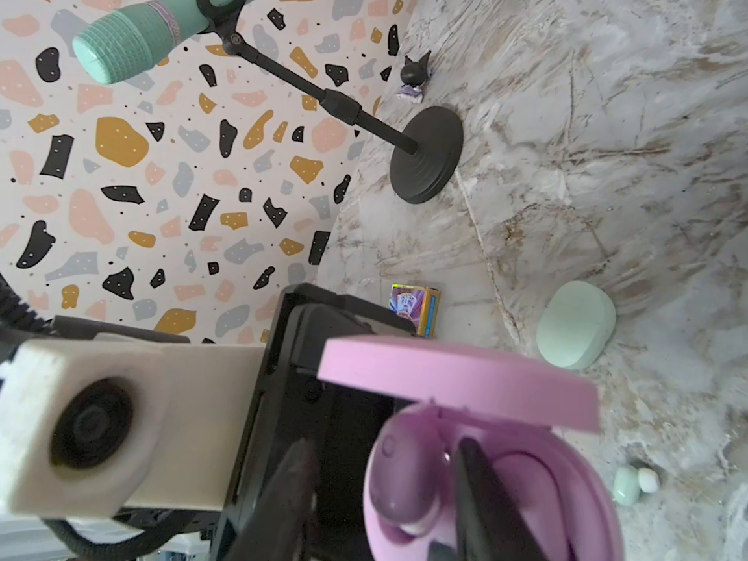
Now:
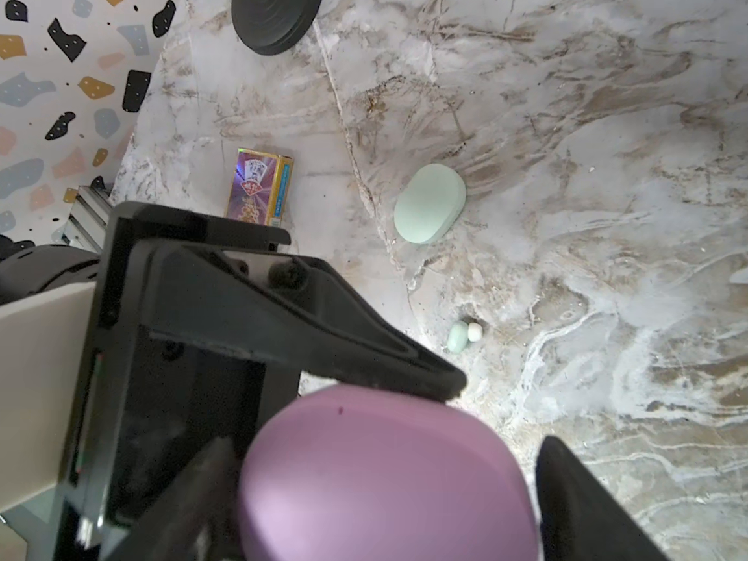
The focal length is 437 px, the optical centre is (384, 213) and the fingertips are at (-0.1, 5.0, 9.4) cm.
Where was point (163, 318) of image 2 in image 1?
[307, 357]
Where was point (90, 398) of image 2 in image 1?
[253, 432]
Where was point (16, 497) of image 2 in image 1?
[194, 499]
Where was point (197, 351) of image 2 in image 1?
[331, 395]
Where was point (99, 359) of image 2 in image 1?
[262, 399]
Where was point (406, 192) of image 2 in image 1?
[547, 312]
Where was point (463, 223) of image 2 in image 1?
[618, 346]
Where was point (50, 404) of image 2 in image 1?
[227, 428]
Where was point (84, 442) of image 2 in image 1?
[245, 468]
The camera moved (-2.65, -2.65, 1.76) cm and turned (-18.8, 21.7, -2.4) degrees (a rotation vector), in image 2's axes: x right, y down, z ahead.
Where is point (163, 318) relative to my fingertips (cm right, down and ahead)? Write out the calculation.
Match in image 1: (307, 357)
Lens distortion: small
With the camera's turn undone = (307, 357) rotated by (18.8, -21.7, 2.4) degrees = (119, 210)
Shift in y = 210 - 318 = -108 px
Pixels from centre = 210 - 213 = -3 px
Depth = (focal length * move down - pixels from centre * move ahead) / shift = (437 * (-2.65) - (-3) * 1.76) / (-108) = (-1158.05 - (-5.28)) / (-108) = -1152.77 / (-108) = 10.7 cm
Right of the camera ≈ -5.3 cm
Down from the camera ≈ 2.4 cm
Offset = (right, down, depth) - fingertips = (-5.3, 2.4, 10.7) - (-0.1, 5.0, 9.4) = (-5.2, -2.6, 1.3) cm
Would the fingertips close on that exact spot? no
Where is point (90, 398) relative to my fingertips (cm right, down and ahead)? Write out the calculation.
Match in image 1: (253, 432)
Lens distortion: small
With the camera's turn undone = (253, 432) rotated by (18.8, -21.7, 2.4) degrees = (58, 288)
Shift in y = 288 - 398 = -110 px
Pixels from centre = 288 - 213 = 75 px
Depth = (focal length * move down - pixels from centre * move ahead) / shift = (437 * (-2.65) - 75 * 1.76) / (-110) = (-1158.05 - 132) / (-110) = -1290.05 / (-110) = 11.7 cm
Right of the camera ≈ -7.9 cm
Down from the camera ≈ 4.7 cm
Offset = (right, down, depth) - fingertips = (-7.9, 4.7, 11.7) - (-0.1, 5.0, 9.4) = (-7.8, -0.3, 2.3) cm
Would the fingertips close on that exact spot? no
